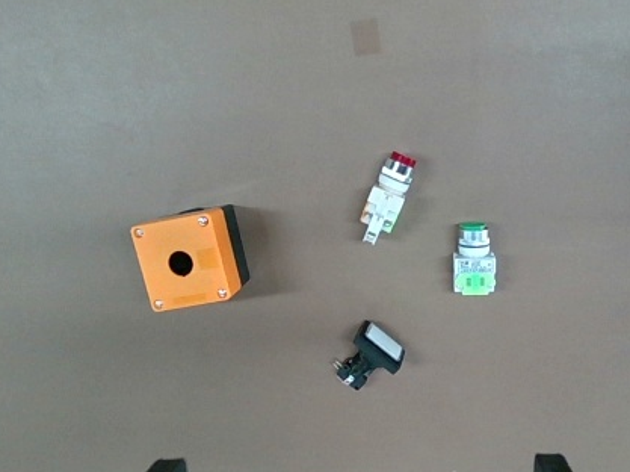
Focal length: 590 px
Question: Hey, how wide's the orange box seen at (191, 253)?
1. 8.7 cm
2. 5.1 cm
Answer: 1

